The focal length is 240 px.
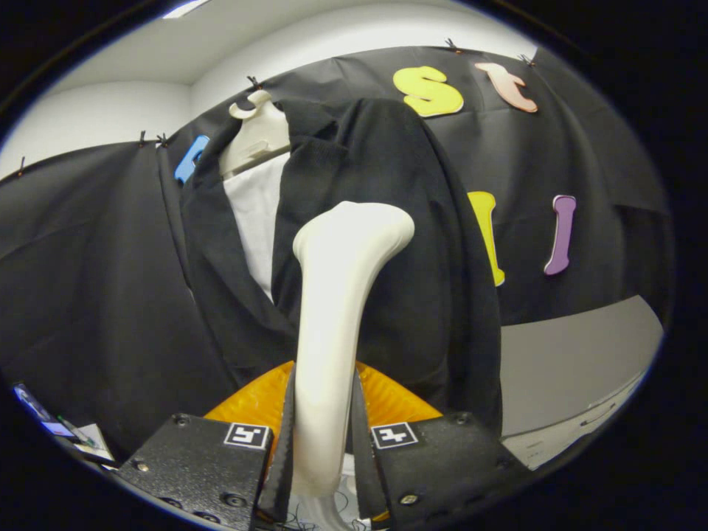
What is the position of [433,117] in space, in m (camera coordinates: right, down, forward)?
(0.250, -0.495, 0.536)

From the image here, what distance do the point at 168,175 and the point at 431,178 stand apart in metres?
1.102

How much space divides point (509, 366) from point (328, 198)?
423 millimetres

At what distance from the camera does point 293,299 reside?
0.267 m

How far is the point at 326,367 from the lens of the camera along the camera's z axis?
0.350 ft

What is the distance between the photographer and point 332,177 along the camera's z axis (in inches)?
9.21

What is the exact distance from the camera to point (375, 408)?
0.280 ft

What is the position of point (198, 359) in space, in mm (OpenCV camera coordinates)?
(-676, 484, 808)

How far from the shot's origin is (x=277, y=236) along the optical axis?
244 mm

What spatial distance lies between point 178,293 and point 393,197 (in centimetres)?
98.5

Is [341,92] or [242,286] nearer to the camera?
[242,286]

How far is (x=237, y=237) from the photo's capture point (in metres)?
0.271

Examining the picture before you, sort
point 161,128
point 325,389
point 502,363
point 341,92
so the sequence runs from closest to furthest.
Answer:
point 325,389
point 502,363
point 341,92
point 161,128

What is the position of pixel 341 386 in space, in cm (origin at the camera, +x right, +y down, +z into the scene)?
(-0.5, 6.9, 10.3)

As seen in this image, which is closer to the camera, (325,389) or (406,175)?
(325,389)

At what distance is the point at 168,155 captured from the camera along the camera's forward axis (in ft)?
2.411

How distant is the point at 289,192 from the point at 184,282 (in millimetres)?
902

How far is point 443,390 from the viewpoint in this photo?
0.797 feet

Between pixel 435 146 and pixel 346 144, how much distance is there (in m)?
0.102

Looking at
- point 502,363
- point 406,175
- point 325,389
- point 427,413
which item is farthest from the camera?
point 502,363

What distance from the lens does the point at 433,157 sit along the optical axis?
0.226 m

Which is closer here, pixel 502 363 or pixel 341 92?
pixel 502 363

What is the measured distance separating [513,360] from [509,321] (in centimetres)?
39.3
